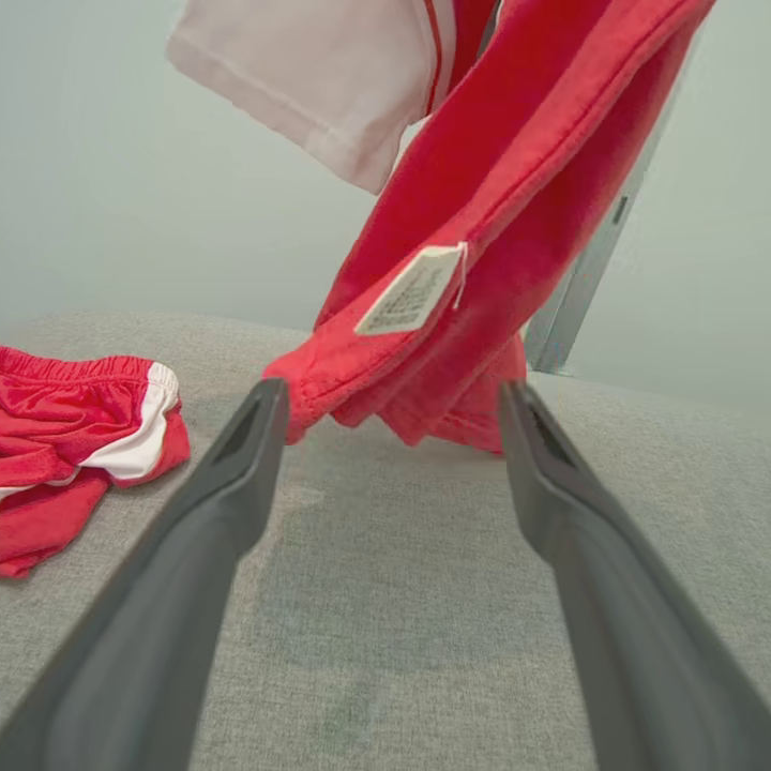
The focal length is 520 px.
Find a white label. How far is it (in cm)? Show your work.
Location: (399, 312)
Edge pixels: (382, 333), (454, 245)
Size in pixels = sqrt((454 - 382)^2 + (333 - 245)^2) = 114 px
True size ≈ 2.9 cm
Depth = focal length * true size / size in pixels = 520 * 2.9 / 114 = 13.2 cm
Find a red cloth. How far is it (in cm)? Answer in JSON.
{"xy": [519, 159], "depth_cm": 12.1}
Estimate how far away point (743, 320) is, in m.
0.741
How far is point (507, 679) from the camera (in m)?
0.214
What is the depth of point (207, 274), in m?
0.754
